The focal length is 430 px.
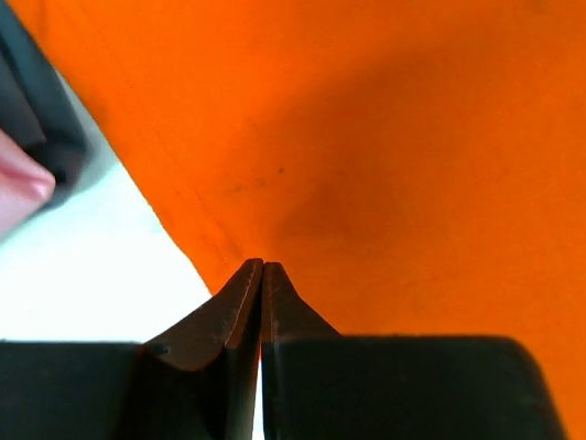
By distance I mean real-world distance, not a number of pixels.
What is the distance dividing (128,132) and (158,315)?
0.085 metres

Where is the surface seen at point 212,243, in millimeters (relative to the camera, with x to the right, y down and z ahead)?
(-32, 9, 169)

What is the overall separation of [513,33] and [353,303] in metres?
0.105

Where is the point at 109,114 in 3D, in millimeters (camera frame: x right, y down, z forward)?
(-68, -39, 156)

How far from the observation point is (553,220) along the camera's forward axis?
152 mm

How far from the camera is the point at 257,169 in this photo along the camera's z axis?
0.516 feet

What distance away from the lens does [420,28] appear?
0.133m

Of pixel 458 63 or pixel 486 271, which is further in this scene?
pixel 486 271

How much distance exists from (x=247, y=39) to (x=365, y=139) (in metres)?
0.052

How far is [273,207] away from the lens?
16.1cm

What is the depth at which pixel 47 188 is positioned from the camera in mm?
132

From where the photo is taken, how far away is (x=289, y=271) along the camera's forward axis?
0.545 feet

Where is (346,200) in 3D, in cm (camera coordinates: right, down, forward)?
(1.9, -0.7, 15.8)

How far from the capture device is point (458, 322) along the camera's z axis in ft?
0.541

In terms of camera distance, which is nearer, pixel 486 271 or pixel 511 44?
pixel 511 44

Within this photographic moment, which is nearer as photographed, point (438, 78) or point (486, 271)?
point (438, 78)

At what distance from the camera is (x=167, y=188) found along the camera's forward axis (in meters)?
0.164

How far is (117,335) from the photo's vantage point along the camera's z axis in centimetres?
20.5

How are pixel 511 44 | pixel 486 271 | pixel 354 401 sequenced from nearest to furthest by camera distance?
pixel 354 401 → pixel 511 44 → pixel 486 271

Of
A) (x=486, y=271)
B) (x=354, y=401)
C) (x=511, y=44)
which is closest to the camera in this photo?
(x=354, y=401)

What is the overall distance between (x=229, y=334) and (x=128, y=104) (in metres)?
0.106

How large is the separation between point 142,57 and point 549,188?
147 millimetres

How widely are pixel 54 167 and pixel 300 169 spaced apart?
8.7 centimetres
